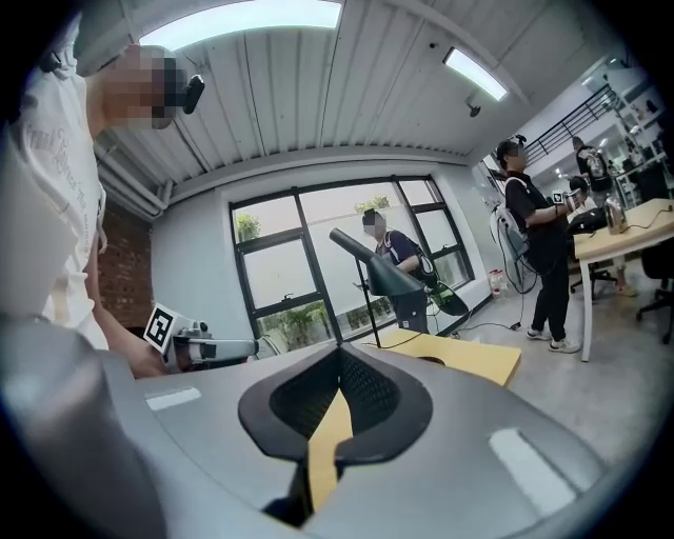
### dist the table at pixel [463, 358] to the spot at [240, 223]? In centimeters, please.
248.8 centimeters

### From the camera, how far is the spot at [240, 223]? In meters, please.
1.940 meters

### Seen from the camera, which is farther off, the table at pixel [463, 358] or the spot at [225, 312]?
The spot at [225, 312]

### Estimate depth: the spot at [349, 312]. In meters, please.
1.992 meters

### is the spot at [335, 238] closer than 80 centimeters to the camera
Yes

